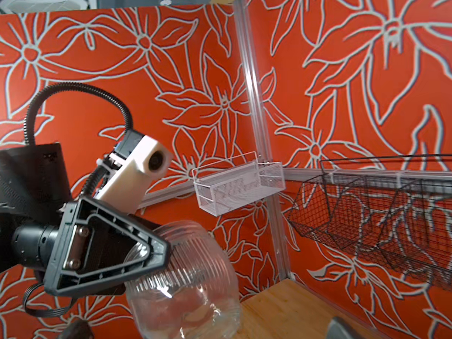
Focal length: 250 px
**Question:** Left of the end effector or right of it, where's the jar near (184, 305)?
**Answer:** left

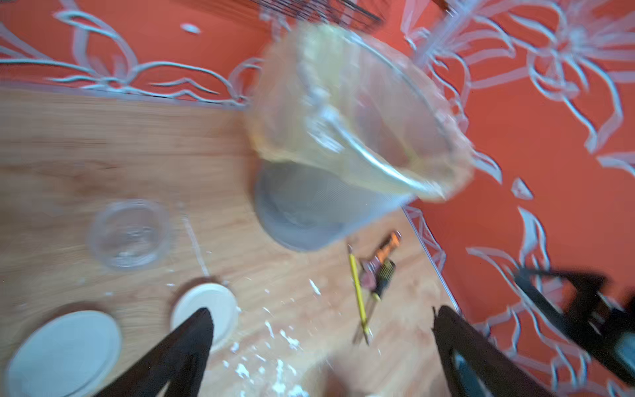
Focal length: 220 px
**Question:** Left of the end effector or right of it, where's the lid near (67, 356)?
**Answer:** left

